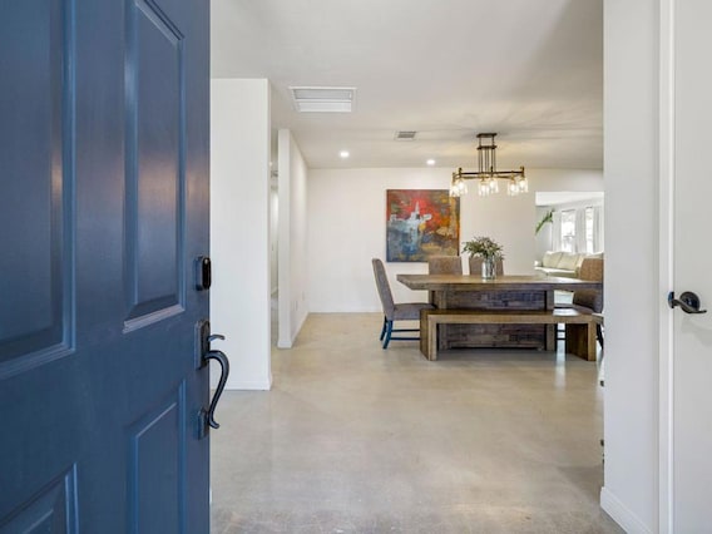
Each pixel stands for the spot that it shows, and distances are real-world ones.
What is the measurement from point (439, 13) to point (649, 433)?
2.36m

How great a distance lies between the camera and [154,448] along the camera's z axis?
813 millimetres

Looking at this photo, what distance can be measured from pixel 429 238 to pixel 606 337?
5.60 metres

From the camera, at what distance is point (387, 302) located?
4815 millimetres

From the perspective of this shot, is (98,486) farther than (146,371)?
No

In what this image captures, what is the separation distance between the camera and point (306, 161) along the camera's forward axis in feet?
22.4

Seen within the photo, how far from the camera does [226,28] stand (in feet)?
8.93

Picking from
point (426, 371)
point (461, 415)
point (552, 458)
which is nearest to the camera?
point (552, 458)

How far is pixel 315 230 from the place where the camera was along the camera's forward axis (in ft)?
24.8

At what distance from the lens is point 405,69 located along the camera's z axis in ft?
10.7

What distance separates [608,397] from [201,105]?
1.94 metres

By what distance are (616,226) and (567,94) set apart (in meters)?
2.57

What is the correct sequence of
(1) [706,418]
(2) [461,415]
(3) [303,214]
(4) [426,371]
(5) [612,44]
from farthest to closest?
(3) [303,214] > (4) [426,371] > (2) [461,415] > (5) [612,44] > (1) [706,418]

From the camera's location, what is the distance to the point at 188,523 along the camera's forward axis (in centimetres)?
96

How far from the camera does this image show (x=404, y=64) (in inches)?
125

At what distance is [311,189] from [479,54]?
15.8 ft

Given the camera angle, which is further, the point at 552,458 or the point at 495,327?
the point at 495,327

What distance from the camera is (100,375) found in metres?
0.65

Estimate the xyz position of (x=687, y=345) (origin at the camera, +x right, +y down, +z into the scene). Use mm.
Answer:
(1109, 262, 1418)

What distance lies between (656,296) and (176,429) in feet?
5.36

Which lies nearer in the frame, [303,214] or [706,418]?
[706,418]

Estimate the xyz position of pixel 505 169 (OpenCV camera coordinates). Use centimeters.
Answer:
(253, -164, 725)

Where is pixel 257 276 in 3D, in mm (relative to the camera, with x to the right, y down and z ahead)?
(-808, 77, 3623)
